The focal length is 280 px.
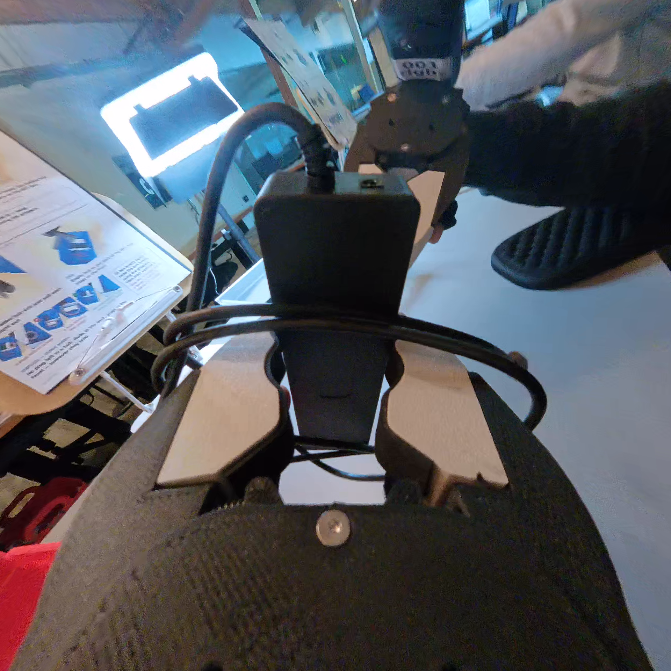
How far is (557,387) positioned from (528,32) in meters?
0.765

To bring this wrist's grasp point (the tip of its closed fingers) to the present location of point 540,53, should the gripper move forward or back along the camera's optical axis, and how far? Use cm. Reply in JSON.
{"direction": "forward", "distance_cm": 43.1}

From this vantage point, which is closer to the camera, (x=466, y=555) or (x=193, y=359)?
(x=466, y=555)

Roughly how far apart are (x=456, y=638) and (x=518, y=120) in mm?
369

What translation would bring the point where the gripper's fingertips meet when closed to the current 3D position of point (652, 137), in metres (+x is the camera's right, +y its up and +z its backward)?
(0.301, 0.179, -0.123)

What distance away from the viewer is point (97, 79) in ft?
12.906

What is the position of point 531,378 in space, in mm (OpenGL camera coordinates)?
(61, -13, -87)

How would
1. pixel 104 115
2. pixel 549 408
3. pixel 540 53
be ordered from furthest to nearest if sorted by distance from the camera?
pixel 540 53
pixel 104 115
pixel 549 408

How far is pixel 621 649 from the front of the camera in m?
0.041

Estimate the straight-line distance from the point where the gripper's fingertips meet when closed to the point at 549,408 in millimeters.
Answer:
213

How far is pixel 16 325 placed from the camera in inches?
14.91

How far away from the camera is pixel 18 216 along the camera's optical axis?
42.1 cm

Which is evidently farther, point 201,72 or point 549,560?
point 201,72

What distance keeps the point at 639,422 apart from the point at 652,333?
3.57 inches

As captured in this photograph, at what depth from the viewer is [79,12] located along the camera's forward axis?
3.320m

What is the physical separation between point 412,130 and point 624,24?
79.9cm

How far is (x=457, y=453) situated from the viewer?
6.7 centimetres

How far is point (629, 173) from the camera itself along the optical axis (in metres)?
0.285

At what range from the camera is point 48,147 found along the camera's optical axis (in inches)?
139.69

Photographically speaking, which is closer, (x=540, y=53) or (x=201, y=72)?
(x=201, y=72)

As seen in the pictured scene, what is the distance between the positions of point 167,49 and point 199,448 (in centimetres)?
675.1

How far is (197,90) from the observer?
47.5 centimetres

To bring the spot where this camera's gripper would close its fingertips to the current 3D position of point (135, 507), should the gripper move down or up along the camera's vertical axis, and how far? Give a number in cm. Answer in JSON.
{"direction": "down", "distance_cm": 4.3}

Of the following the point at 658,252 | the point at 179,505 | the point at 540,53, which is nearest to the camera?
the point at 179,505

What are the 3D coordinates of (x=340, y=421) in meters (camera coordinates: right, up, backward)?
(0.003, -0.046, -0.150)

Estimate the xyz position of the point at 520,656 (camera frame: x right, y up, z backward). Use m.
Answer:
(0.025, -0.043, -0.037)

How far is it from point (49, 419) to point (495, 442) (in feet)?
5.886
